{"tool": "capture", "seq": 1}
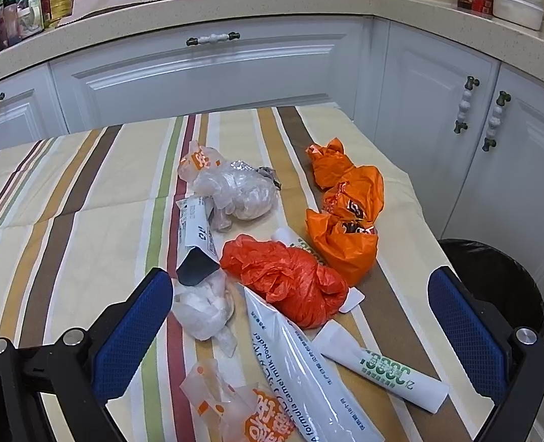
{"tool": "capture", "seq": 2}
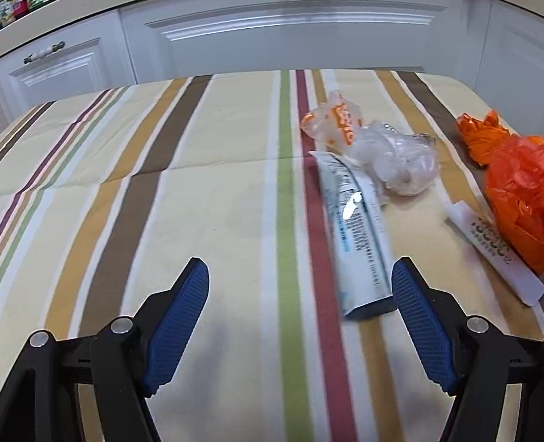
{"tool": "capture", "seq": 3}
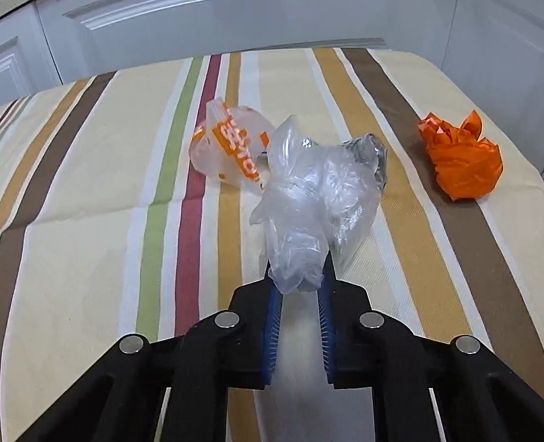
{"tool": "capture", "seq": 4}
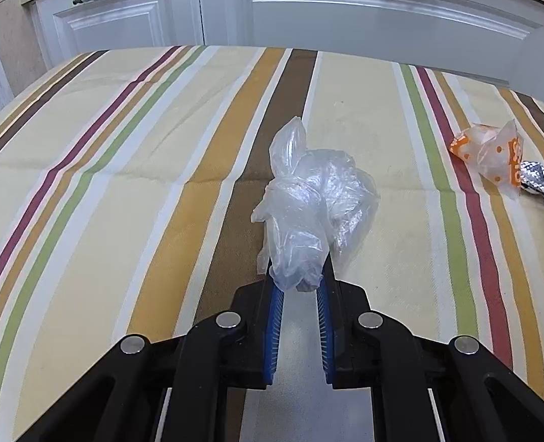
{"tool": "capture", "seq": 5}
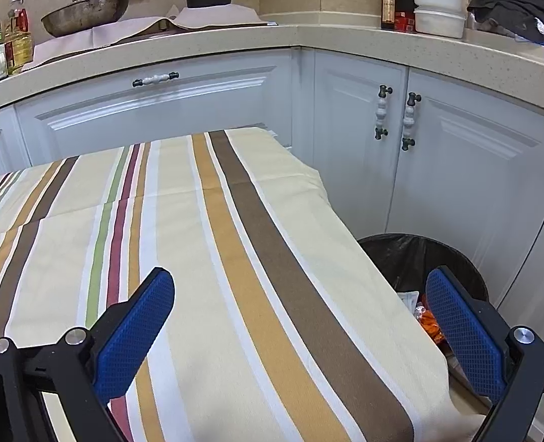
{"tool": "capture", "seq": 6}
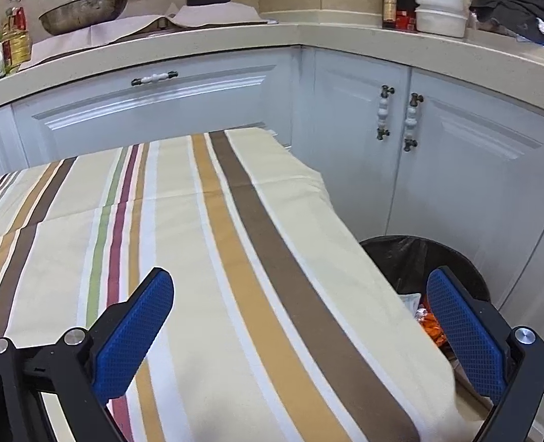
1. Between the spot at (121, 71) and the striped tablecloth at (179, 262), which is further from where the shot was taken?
The spot at (121, 71).
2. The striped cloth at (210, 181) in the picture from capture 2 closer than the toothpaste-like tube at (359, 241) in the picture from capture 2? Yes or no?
No
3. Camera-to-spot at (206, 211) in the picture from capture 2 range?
The depth is 22.0 cm.
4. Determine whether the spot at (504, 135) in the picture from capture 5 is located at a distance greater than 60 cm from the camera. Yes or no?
No
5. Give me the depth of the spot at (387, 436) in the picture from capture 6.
Roughly 14.2 cm from the viewpoint.
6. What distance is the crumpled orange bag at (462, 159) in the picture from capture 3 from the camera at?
14.4 cm from the camera.
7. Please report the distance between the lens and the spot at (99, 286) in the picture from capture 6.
Roughly 24.6 cm from the viewpoint.
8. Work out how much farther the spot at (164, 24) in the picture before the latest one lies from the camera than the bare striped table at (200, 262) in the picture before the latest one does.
Roughly 38.7 cm.
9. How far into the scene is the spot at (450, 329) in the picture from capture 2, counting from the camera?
7.3 cm.
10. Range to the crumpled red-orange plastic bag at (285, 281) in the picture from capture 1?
About 18.4 cm from the camera.
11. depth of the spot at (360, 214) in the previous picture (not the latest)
Somewhere near 81.3 cm.
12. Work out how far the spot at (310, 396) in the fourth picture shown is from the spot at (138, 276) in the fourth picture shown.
It comes to 10.3 cm.
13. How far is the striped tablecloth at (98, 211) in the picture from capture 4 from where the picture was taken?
I'd estimate 18.2 cm.
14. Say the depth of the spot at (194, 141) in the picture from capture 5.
It's about 51.4 cm away.
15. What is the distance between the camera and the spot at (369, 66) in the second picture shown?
Maybe 62.2 cm.
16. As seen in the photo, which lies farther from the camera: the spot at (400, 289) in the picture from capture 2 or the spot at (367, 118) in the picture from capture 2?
The spot at (367, 118) in the picture from capture 2 is more distant.
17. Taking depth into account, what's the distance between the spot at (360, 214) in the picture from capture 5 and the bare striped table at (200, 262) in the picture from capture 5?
Just about 62.1 cm.
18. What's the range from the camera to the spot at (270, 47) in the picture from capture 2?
Close to 56.9 cm.
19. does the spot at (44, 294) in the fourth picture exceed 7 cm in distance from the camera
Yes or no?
Yes
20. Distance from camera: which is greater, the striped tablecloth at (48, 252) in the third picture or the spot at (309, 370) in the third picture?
The more distant is the striped tablecloth at (48, 252) in the third picture.
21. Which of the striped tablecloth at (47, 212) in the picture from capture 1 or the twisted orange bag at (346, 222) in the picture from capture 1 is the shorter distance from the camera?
Closer: the twisted orange bag
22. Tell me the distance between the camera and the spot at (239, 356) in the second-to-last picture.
Estimated at 19.6 cm.
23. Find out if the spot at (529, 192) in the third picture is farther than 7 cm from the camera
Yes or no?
Yes
